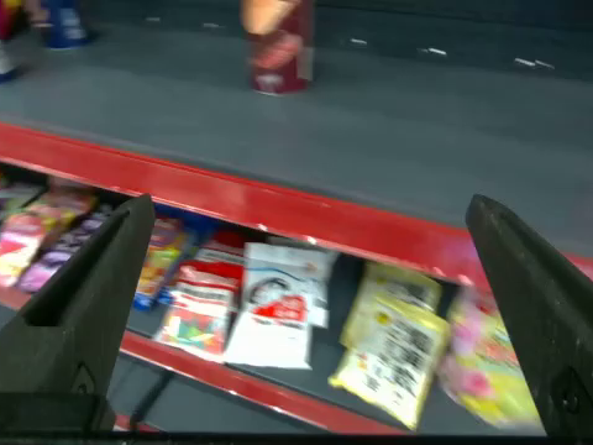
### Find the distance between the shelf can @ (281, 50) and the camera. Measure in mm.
I'd estimate 413 millimetres.

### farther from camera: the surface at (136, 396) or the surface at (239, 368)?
That's the surface at (136, 396).

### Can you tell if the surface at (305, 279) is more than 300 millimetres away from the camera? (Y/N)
Y

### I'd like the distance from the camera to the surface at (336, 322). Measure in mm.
Somewhere near 719 millimetres.

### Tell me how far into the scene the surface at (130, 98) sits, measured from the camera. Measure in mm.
It's 458 millimetres away.

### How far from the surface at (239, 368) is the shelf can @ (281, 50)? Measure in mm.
Looks like 490 millimetres.

